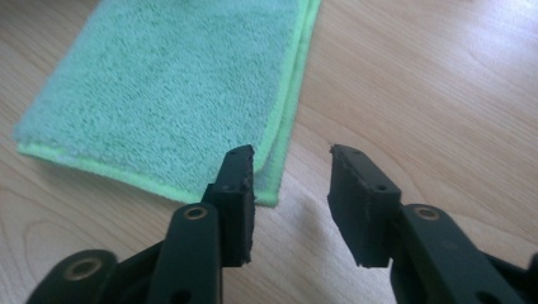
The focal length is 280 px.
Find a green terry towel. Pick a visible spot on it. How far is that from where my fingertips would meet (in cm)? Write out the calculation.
Where the fingertips would meet: at (290, 167), depth ≈ 11.2 cm
Green terry towel: at (173, 86), depth ≈ 15.5 cm
Ahead = object depth − fingertip depth = 15.5 − 11.2 = 4.3 cm
Right of the fingertips ≈ -6.2 cm
Down from the fingertips ≈ -4.3 cm
Distance = √(ahead² + right² + down²) = √(4.3² + (-6.2)² + (-4.3)²) = 8.7 cm
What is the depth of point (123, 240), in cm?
12.5
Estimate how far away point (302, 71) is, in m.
0.167
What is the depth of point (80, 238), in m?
0.125
